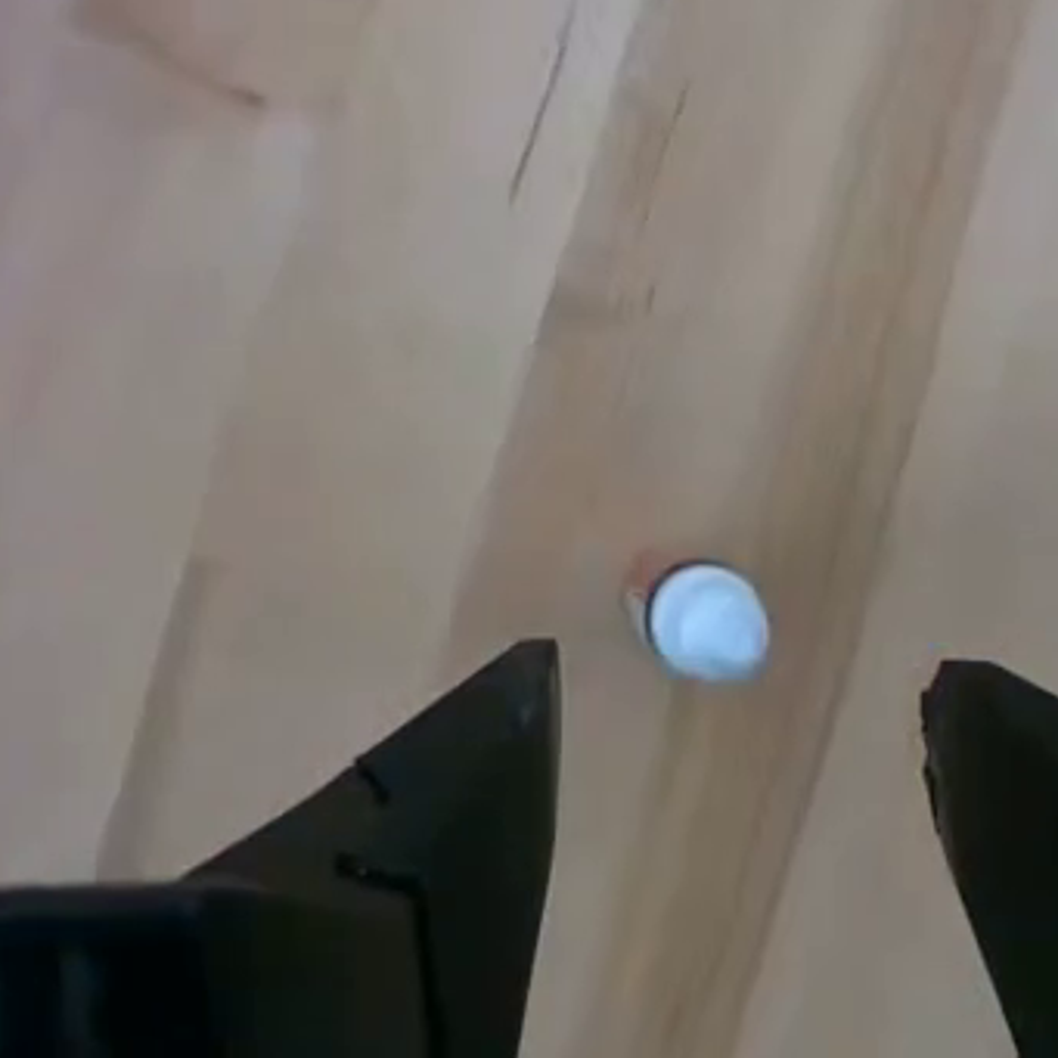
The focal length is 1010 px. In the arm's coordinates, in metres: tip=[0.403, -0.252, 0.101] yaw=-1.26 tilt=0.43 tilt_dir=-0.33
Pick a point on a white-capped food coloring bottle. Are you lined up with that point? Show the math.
White-capped food coloring bottle: at (705, 622)
Where the gripper would land: (622, 623)
Offset right in the image ≈ 0.011 m
Offset up in the image ≈ 0.002 m
Image right, in the arm's axes = (cos(yaw), sin(yaw)) = (cos(-1.26), sin(-1.26)) = (0.306, -0.952)
Image up, in the arm's axes = (-sin(yaw), cos(yaw)) = (0.952, 0.306)
Move = offset right × image right + offset up × image up = 0.011 × (0.306, -0.952) + 0.002 × (0.952, 0.306) = (0.005, -0.010) m
Target = tip + move = (0.403, -0.252) + (0.005, -0.010) = (0.408, -0.262) m
Distance to move = √(0.005² + (-0.010)²) = 0.011 m
Lined up (within 0.02 m)? 0.011 < 0.02, so yes
